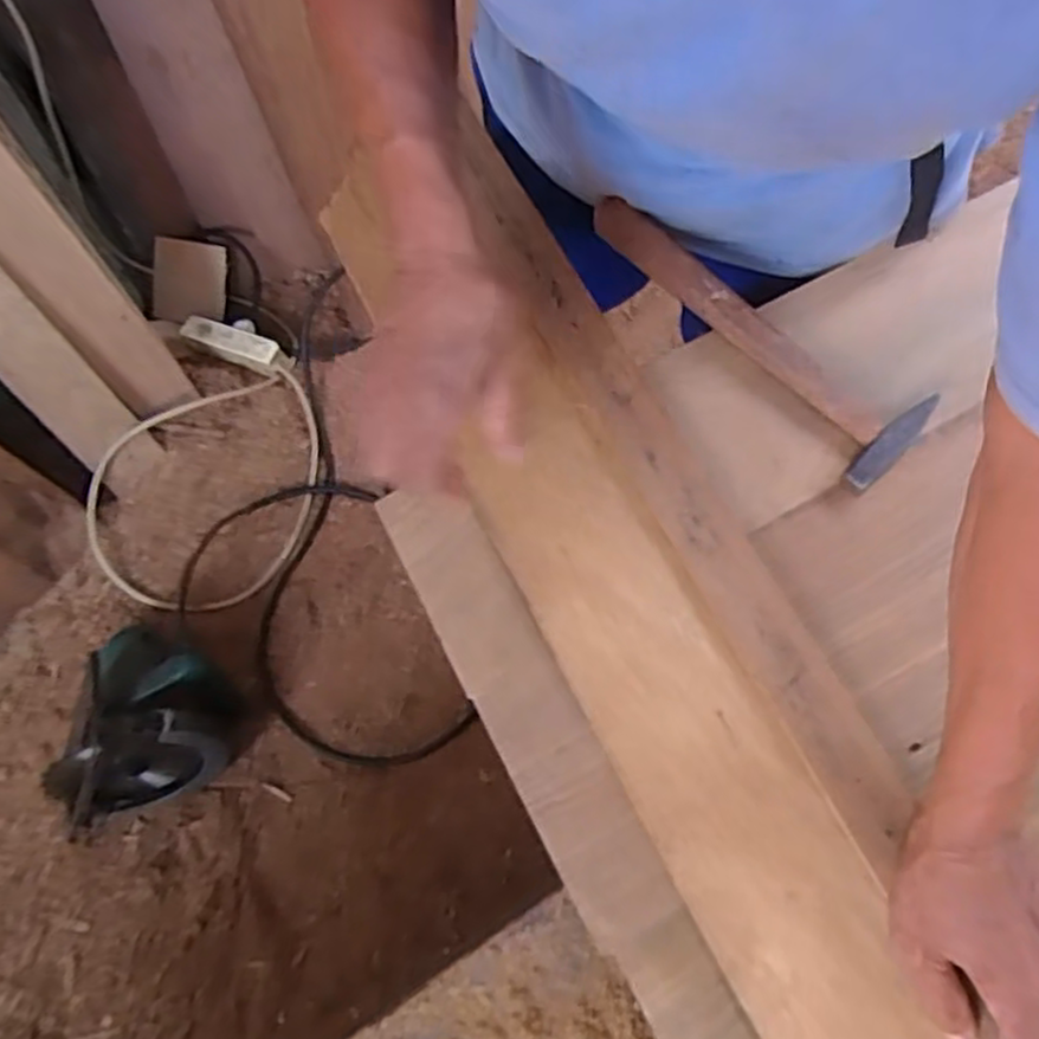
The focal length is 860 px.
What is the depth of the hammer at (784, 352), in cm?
61.1
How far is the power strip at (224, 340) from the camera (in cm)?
134.6
